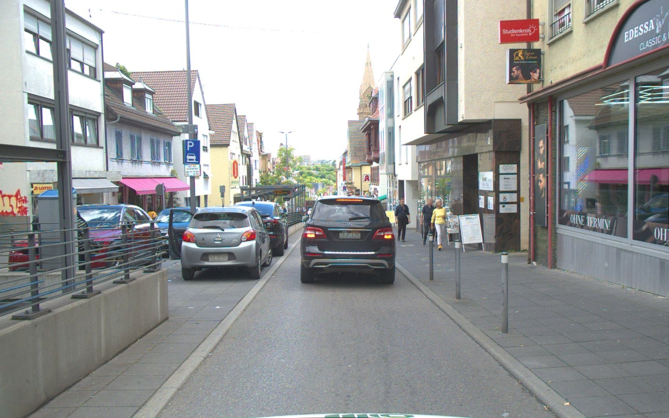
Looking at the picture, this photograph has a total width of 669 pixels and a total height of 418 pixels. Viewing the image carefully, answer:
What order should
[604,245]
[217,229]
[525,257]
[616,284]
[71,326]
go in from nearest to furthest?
[71,326] → [616,284] → [604,245] → [217,229] → [525,257]

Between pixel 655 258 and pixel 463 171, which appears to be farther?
pixel 463 171

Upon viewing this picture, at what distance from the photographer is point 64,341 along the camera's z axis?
14.8ft

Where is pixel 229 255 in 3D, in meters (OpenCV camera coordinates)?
(-2.24, 0.96, 11.42)

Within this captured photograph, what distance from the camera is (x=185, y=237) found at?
13119 millimetres

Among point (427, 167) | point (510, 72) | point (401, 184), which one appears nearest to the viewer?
point (510, 72)

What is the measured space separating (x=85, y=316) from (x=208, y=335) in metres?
1.98

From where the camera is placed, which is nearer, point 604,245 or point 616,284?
point 616,284

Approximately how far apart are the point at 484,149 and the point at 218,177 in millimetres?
53422

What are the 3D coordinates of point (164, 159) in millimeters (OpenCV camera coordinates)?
(-12923, -3255, 41509)

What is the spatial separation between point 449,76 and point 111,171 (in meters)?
22.0

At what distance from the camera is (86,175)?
86.2ft

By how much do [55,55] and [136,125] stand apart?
3046cm

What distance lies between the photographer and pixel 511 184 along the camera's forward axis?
16.2 metres

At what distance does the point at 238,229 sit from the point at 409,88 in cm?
1741

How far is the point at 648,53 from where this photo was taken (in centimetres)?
776

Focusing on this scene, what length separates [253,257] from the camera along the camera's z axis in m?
11.4

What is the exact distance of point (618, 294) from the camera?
8.48m

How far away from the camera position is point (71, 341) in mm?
4624

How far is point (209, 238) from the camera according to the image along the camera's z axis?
11.4 metres

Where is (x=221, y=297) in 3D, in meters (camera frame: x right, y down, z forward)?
(-1.97, 1.45, 9.34)

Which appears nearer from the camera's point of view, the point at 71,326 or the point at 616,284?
the point at 71,326

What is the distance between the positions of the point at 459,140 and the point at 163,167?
27031 mm
